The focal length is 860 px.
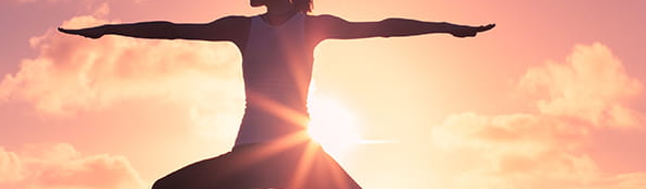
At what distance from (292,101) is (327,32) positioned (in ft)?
2.01

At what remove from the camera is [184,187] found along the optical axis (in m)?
5.01

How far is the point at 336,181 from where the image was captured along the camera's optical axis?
17.1 feet

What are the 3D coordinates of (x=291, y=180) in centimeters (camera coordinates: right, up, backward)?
(-19, -51, -514)

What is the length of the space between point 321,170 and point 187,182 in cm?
81

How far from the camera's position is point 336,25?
5603mm

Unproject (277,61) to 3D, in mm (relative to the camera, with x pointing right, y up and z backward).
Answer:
(-277, 200, -5264)

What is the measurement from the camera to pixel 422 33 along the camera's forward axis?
5656 mm

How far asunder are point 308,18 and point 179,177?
1.33m

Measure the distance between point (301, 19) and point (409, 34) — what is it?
720mm

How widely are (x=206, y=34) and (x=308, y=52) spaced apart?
2.19ft

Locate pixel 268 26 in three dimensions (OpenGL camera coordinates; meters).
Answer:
(-0.34, 0.42, -5.39)

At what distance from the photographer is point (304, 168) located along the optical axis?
16.9 feet

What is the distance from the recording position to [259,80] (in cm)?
522

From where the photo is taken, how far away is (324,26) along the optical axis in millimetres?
5565

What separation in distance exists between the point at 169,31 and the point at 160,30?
2.2 inches

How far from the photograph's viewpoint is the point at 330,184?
5198mm

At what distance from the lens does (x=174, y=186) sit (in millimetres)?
5009
